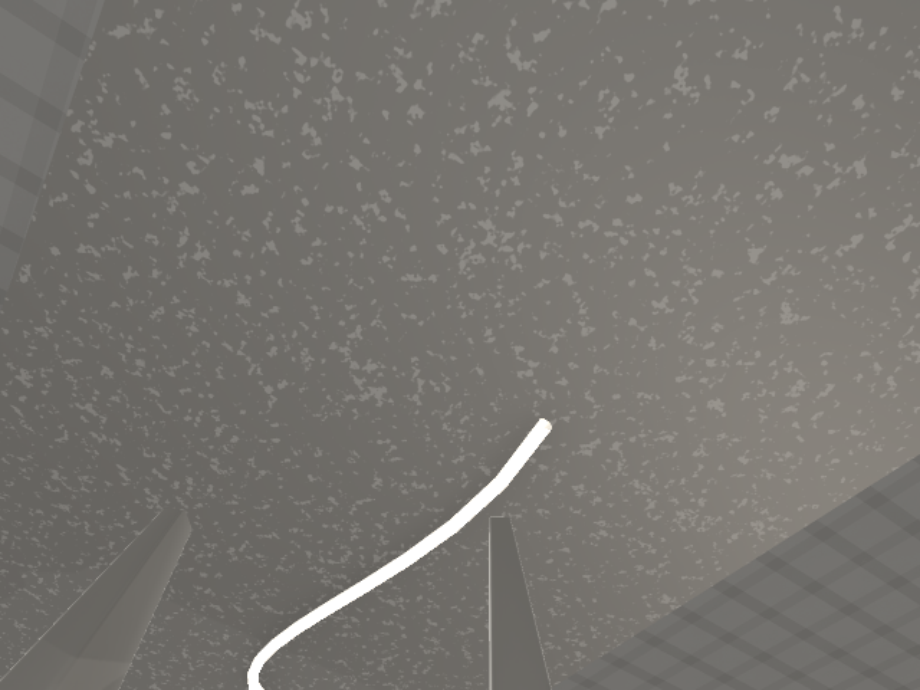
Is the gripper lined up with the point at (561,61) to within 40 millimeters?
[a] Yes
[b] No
b

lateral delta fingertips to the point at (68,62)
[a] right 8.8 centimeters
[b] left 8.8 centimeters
b

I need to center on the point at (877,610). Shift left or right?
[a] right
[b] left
a

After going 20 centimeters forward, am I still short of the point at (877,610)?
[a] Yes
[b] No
b

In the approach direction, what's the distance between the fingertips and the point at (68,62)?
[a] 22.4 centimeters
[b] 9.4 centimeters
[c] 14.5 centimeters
b

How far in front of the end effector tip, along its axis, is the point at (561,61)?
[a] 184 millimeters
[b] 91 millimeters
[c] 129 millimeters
b

